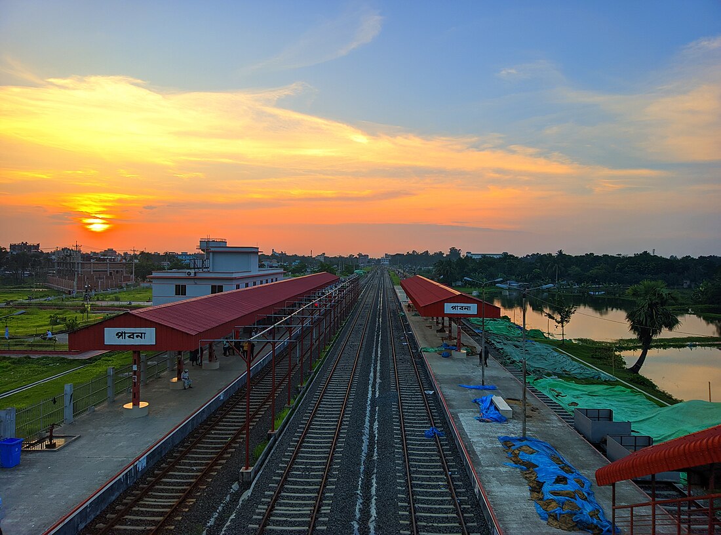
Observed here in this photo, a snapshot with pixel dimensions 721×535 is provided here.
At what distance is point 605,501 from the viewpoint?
12.5 meters

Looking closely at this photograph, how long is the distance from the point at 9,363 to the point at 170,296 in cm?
1383

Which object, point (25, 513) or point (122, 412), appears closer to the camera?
point (25, 513)

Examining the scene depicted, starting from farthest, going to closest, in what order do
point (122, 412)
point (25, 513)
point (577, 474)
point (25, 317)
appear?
point (25, 317), point (122, 412), point (577, 474), point (25, 513)

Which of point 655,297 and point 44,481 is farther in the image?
point 655,297

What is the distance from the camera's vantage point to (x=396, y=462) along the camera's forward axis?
1523cm

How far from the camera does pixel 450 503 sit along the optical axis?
41.4 ft

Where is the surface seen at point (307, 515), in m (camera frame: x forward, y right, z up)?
(11.95, -1.40, -6.57)

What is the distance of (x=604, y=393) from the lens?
78.1ft

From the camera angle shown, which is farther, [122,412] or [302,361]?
[302,361]

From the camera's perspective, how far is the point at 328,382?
25.4 metres

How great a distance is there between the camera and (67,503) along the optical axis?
11641mm

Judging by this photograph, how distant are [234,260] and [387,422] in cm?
3932

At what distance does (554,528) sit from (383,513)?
4.28 meters

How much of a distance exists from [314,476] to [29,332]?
42343 mm

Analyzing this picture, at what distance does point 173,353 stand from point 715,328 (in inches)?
2643

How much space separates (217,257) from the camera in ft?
177

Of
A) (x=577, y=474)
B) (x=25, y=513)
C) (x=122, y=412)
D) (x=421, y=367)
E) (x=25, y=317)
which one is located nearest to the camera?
(x=25, y=513)

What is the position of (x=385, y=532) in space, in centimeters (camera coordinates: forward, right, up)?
(1117, 63, -658)

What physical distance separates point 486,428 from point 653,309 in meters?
22.3

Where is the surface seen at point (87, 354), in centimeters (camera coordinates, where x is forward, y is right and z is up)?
(3481, -2113, -672)

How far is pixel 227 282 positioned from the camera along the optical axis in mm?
44438

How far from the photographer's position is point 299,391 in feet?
75.3
